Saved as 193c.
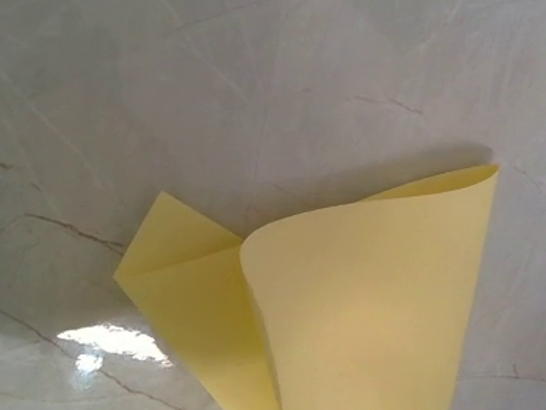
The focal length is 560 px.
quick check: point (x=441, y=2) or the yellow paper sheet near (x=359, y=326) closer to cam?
Point (x=441, y=2).

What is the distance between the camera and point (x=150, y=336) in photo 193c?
103 mm or so.

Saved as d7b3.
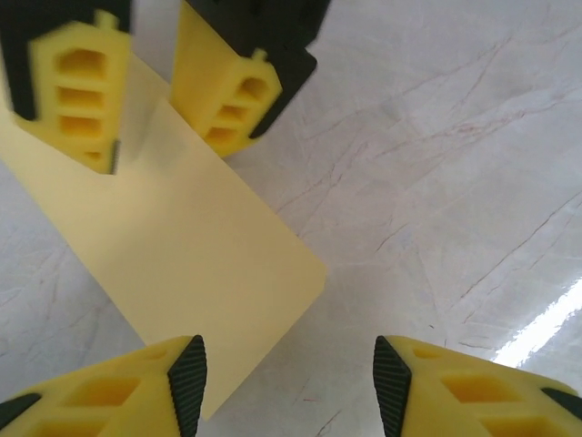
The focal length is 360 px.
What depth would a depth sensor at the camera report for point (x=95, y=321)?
172 mm.

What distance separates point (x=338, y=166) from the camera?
Approximately 167 mm.

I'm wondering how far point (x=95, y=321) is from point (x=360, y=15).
Best guess: 202 mm.

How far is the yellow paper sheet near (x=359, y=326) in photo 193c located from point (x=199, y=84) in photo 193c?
About 68 mm.

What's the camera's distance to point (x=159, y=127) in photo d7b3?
Roughly 129 mm.

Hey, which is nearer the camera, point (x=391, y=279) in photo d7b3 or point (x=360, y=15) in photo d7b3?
It looks like point (x=391, y=279) in photo d7b3 is nearer.

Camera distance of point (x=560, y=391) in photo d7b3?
That's 63 mm.

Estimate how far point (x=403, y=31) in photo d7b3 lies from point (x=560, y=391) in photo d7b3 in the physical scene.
Close to 167 mm.

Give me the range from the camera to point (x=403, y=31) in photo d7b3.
Around 175 mm.

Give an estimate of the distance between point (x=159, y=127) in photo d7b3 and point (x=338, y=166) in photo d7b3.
approx 81 mm

